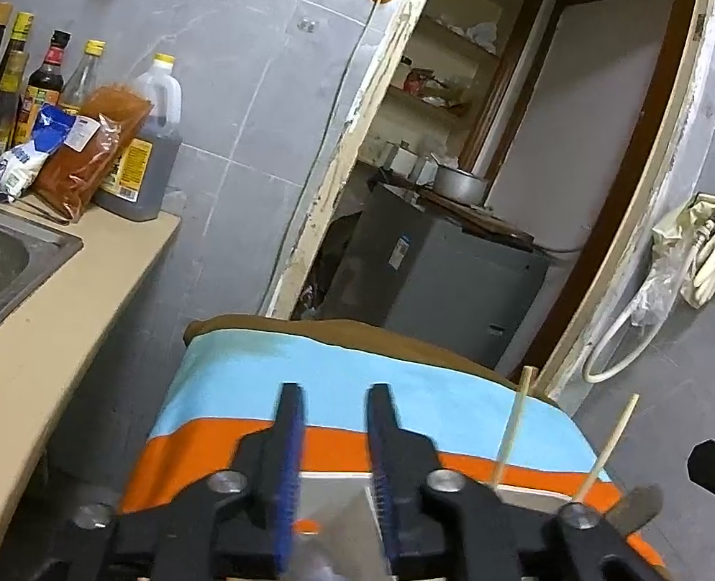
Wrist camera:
Question: How far is point 636,88 from me, looking through this camera? (in centimeters) Round it.
Answer: Its depth is about 117 cm.

Question: What depth does the camera see point 272,464 at? (in centimeters) Round it.
Answer: Maybe 9 cm.

Question: How far does point 208,218 lie from the point of view of this shot? (in centimeters) Round it.
Answer: The camera is 72 cm from point 208,218.

Question: Checking: how far is point 680,328 from my camera right now? (in centimeters) Round it.
Answer: 84 cm from the camera.

Question: distance from camera to point 457,75? (in centimeters) Round it.
Answer: It's about 201 cm away.

Question: Please tell me the depth of point 182,181 as seen from the camera. (in centimeters) Round it.
Answer: Looks like 69 cm.

Question: Can you tell how far point 44,124 is from the camera? (in centimeters) Round it.
Answer: The depth is 53 cm.

